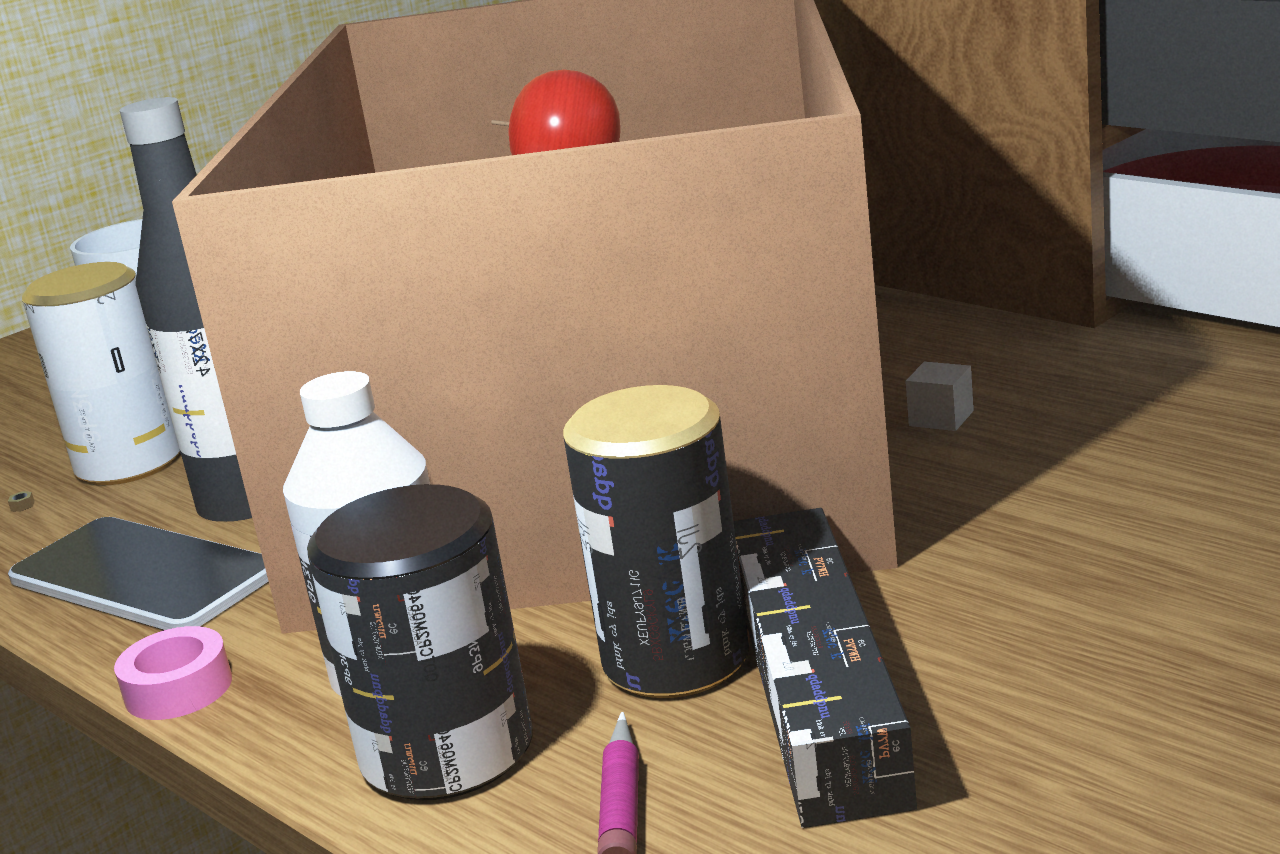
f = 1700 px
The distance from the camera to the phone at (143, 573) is 890 mm.
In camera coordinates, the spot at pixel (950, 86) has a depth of 1053 mm.
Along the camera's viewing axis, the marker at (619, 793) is 649 mm out.
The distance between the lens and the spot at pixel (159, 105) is 882 mm.
